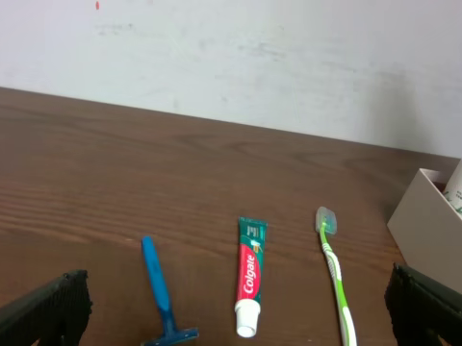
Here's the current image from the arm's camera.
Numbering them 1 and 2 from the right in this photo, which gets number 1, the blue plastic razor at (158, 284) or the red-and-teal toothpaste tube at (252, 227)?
the red-and-teal toothpaste tube
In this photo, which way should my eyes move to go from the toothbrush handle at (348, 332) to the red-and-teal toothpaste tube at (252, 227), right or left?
left
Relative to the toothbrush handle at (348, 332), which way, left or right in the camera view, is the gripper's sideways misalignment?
left
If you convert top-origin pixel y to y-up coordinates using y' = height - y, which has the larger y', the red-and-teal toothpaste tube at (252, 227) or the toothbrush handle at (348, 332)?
the red-and-teal toothpaste tube
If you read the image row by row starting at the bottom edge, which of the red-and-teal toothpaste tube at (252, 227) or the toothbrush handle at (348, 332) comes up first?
the toothbrush handle
